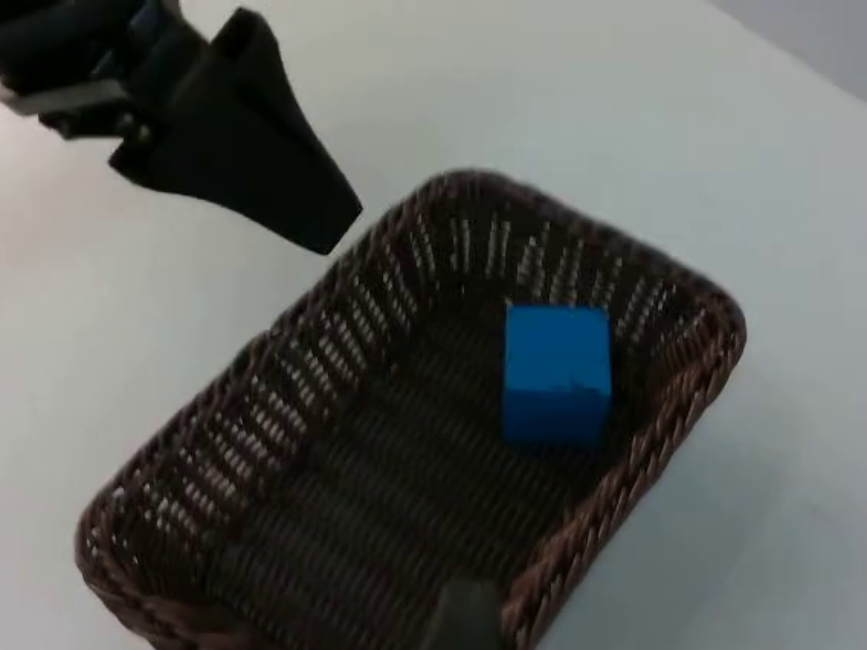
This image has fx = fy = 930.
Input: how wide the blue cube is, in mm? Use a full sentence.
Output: The blue cube is approximately 49 millimetres in width.
